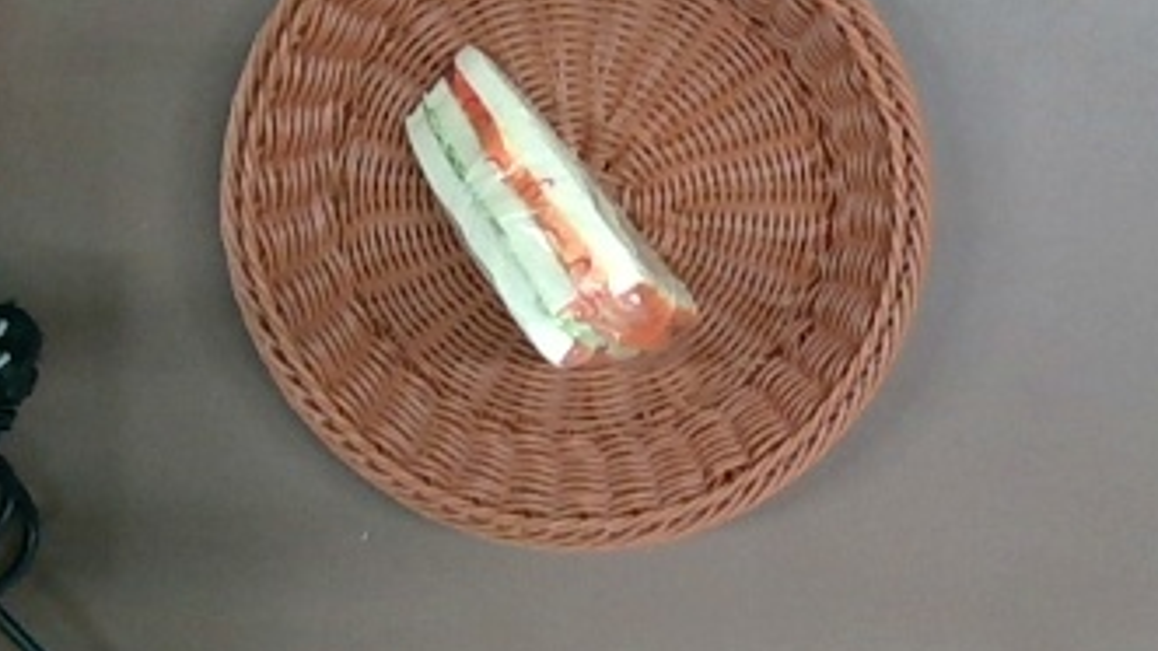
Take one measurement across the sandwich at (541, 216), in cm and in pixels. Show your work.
Actual span ≈ 5.4 cm
Endpoints: (481, 267), (589, 177)
Span in pixels = √((589 − 481)² + (267 − 177)²) = 141 px
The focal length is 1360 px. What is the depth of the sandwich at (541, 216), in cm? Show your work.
Depth = focal length × actual span / span in pixels = 1360 × 5.4 / 141 = 52.1 cm
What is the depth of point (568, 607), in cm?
65.7
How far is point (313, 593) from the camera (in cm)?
64.9
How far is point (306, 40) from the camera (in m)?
0.553
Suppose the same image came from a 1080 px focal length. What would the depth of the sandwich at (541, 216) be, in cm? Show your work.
Depth = focal length × actual span / span in pixels = 1080 × 5.4 / 141 = 41.4 cm
